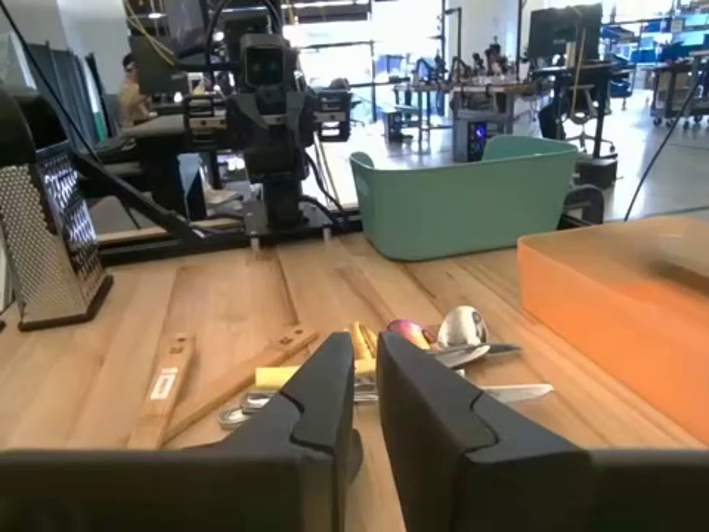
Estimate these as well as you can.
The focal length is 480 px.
Which of the metal grater at [49, 222] or the point at [132, 240] is the shorter distance from the camera?
A) the point at [132, 240] B) the metal grater at [49, 222]
B) the metal grater at [49, 222]
What depth does the camera see the point at [598, 173] at?
A) 594 cm B) 406 cm
B) 406 cm
Which one's nearer, the point at [463, 348] or the point at [370, 475]?
A) the point at [463, 348] B) the point at [370, 475]
B) the point at [370, 475]
